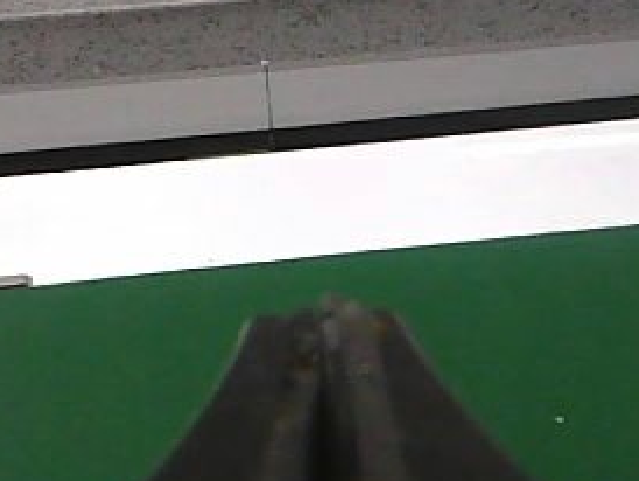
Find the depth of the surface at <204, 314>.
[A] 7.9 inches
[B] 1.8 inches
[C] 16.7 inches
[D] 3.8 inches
C
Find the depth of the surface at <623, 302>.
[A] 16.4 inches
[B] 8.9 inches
A
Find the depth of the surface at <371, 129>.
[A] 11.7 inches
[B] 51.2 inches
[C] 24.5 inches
C
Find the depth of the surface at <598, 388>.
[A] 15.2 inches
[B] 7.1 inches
A
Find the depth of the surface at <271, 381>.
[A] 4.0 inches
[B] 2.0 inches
A
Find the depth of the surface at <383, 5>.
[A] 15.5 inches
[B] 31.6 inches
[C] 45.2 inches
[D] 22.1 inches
D
